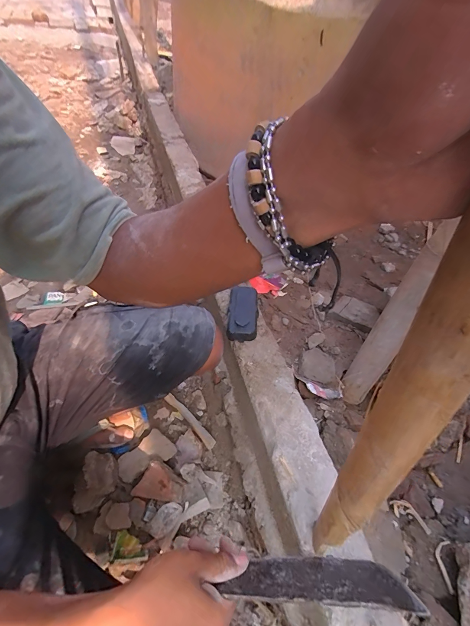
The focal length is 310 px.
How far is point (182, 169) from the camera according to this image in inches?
33.01

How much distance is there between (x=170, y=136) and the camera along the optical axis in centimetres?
95.4

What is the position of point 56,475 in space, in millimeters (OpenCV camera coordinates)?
(-366, 334, 634)

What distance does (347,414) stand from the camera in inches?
24.06

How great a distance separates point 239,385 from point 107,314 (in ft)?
0.956

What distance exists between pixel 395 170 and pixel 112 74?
2.703 metres

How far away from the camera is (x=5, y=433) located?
1.231ft

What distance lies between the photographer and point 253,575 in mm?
306

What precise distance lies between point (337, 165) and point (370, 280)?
828 mm

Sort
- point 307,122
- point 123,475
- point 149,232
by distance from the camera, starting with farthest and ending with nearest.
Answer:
point 123,475 > point 149,232 > point 307,122

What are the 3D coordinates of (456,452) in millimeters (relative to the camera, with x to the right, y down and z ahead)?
(420, 265, 566)

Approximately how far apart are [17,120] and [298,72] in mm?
676

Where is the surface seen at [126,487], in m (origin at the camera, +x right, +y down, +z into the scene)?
(-0.220, 0.356, 0.626)

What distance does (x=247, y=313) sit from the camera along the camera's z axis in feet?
1.689

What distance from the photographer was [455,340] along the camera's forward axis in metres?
0.105

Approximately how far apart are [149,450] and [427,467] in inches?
21.33

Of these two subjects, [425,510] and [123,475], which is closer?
[425,510]

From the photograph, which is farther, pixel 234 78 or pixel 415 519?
pixel 234 78

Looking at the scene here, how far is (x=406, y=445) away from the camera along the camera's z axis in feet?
0.474

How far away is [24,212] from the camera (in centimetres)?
23.0

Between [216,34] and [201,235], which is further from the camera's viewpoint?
[216,34]

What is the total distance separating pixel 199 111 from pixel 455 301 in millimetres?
1067

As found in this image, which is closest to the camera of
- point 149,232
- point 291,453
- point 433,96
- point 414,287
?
point 433,96
